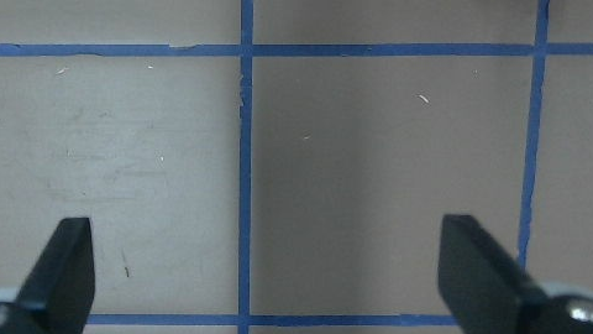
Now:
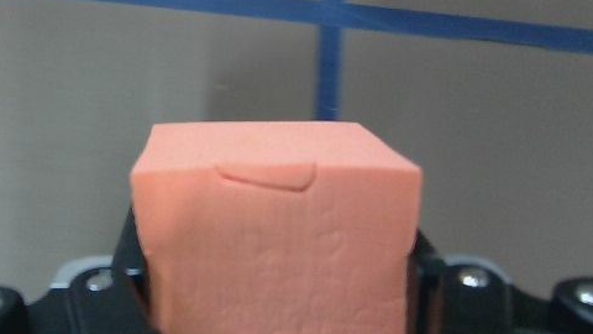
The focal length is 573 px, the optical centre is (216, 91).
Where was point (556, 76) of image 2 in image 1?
out of view
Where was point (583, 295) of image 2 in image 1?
on the gripper
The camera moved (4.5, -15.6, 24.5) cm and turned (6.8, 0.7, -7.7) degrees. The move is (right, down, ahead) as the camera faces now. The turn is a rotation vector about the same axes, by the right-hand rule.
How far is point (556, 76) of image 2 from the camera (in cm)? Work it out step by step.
Match in image 1: out of view, so can't triangulate
Depth ≈ 23.3 cm
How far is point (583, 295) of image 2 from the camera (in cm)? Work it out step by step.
Match in image 1: it moves with the camera, so can't triangulate
Depth ≈ 10.4 cm
